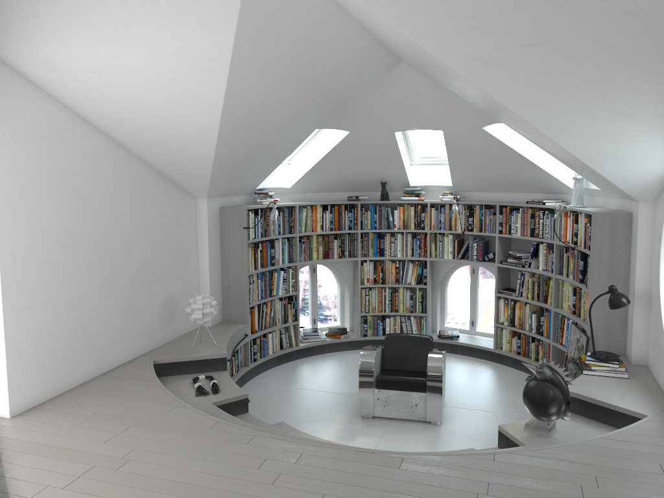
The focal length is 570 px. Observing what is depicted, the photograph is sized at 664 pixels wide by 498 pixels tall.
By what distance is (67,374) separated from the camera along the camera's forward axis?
4.69 metres

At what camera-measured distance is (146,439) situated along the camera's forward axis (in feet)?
12.5

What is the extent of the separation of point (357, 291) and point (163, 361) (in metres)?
3.18

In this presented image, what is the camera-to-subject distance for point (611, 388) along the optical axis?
4.66 metres

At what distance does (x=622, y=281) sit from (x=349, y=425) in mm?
2946

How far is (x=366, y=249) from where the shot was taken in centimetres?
790

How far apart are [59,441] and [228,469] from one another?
1237mm

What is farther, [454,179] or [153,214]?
[454,179]

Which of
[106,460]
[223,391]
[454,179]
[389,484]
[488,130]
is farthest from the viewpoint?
[454,179]

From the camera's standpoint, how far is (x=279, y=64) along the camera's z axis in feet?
13.7

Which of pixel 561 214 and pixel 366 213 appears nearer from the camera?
pixel 561 214

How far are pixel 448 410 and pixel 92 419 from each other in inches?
136

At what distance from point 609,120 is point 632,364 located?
255 centimetres

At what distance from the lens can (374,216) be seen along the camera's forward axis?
787 cm

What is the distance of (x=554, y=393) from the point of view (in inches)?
162

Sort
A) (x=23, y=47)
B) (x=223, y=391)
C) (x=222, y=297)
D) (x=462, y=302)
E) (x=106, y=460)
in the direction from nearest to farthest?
(x=106, y=460) → (x=23, y=47) → (x=223, y=391) → (x=222, y=297) → (x=462, y=302)

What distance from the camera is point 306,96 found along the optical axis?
203 inches

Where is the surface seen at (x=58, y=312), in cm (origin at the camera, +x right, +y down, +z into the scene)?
(-218, 65, 458)

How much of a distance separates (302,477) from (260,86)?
2748 millimetres

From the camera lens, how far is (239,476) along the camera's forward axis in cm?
334

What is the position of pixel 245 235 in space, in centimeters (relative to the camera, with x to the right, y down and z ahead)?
(-100, 5, 663)

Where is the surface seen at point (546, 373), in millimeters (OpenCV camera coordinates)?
(1556, 1027, 4173)
